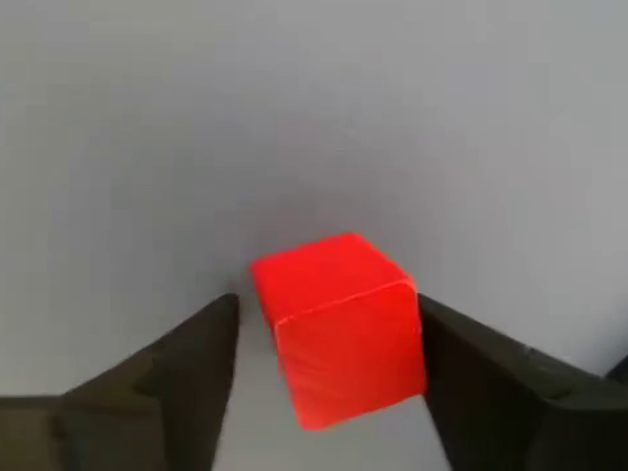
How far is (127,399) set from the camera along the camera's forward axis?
0.05 m

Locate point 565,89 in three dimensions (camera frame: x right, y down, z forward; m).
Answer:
(0.062, -0.036, 0.111)

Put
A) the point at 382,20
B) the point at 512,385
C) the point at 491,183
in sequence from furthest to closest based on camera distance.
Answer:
1. the point at 491,183
2. the point at 382,20
3. the point at 512,385

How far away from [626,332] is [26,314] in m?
0.18

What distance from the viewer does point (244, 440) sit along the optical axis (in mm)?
116

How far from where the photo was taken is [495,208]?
0.380 feet

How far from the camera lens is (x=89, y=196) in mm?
83

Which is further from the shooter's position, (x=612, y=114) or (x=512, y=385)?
(x=612, y=114)

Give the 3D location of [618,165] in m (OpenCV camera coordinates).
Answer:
(0.084, -0.019, 0.124)

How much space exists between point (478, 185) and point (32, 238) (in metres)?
0.10

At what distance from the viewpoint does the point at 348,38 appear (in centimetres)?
9.0

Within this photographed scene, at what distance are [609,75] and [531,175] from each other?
3.0cm

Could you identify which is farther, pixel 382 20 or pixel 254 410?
pixel 254 410

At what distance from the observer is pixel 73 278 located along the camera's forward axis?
3.43 inches

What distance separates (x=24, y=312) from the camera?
0.283 feet

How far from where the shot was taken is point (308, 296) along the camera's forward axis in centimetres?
8.1

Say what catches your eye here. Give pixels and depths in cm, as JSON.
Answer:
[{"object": "red cube", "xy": [342, 326], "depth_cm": 7.8}]

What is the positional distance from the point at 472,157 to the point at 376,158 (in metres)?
0.03
